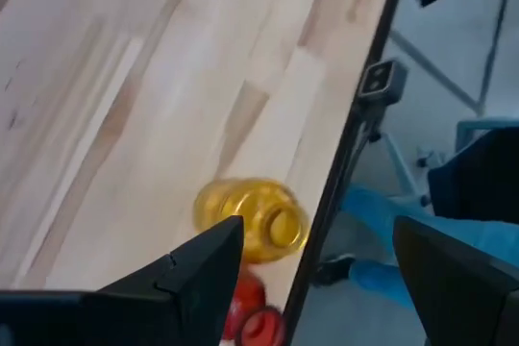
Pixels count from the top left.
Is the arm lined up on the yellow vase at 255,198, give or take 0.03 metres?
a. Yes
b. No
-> b
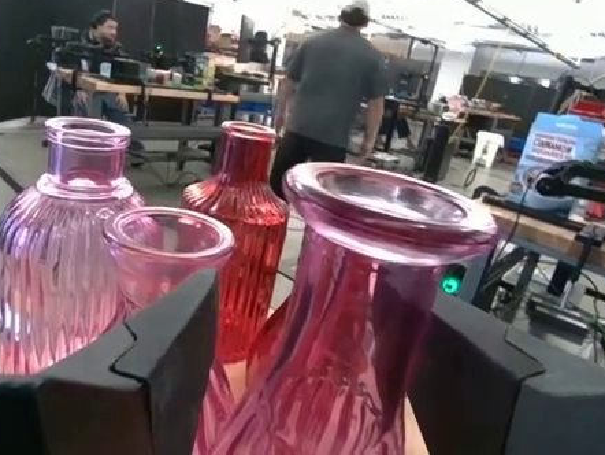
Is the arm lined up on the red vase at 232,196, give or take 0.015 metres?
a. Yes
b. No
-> b
